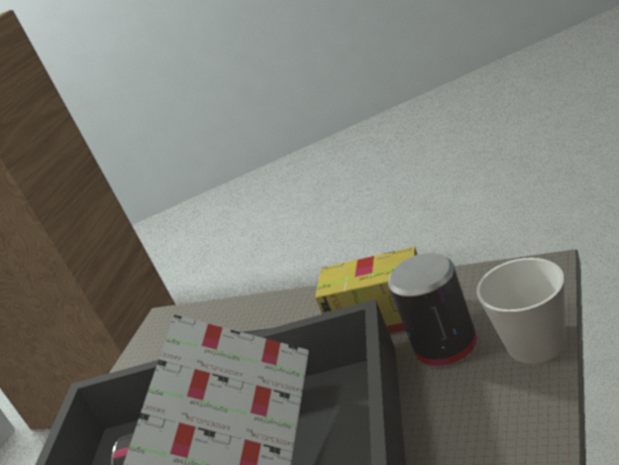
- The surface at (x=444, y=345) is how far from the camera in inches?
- 33.2 inches
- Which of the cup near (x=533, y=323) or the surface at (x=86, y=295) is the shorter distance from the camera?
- the cup near (x=533, y=323)
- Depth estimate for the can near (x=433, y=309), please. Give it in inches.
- 32.3 inches
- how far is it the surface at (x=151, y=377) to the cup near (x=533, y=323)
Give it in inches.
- 18.0 inches
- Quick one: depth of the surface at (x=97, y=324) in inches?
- 79.1 inches
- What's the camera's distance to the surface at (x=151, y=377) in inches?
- 37.1 inches
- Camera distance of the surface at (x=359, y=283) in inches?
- 36.2 inches
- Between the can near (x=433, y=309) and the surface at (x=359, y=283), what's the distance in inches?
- 5.0 inches
